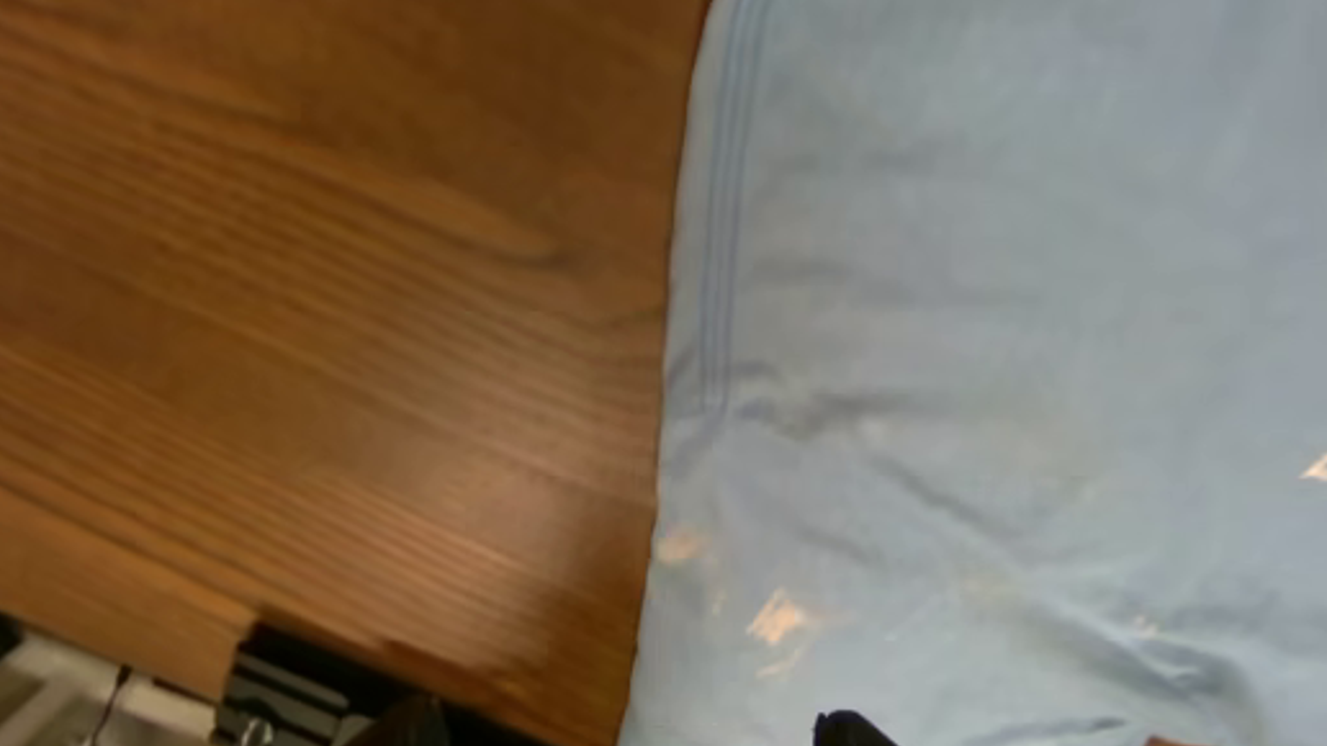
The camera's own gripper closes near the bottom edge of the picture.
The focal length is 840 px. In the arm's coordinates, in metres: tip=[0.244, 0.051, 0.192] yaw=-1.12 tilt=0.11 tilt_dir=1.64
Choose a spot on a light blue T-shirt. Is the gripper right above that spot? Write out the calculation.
Light blue T-shirt: at (1055, 533)
Spot straight below the gripper: (695, 310)
Error right in the image ≈ 0.130 m
Error up in the image ≈ -0.076 m
Image right, in the arm's axes = (cos(yaw), sin(yaw)) = (cos(-1.12), sin(-1.12)) = (0.436, -0.900)
Image up, in the arm's axes = (-sin(yaw), cos(yaw)) = (0.900, 0.436)
Move = error right × image right + error up × image up = 0.130 × (0.436, -0.900) + (-0.076) × (0.900, 0.436) = (-0.012, -0.150) m
Target = tip + move = (0.244, 0.051) + (-0.012, -0.150) = (0.232, -0.099) m
Distance to move = √((-0.012)² + (-0.150)²) = 0.150 m
Lined up (within 0.02 m)? 0.150 ≥ 0.02, so no
